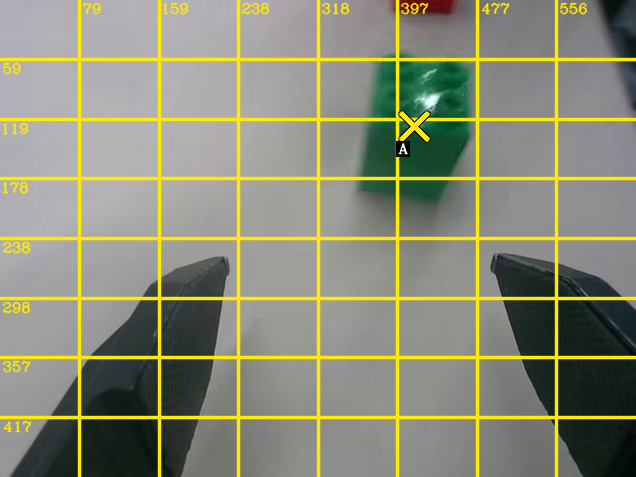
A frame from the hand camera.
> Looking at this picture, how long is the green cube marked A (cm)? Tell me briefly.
Around 4.7 centimetres long.
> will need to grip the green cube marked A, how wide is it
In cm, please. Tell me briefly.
Around 3.1 centimetres across.
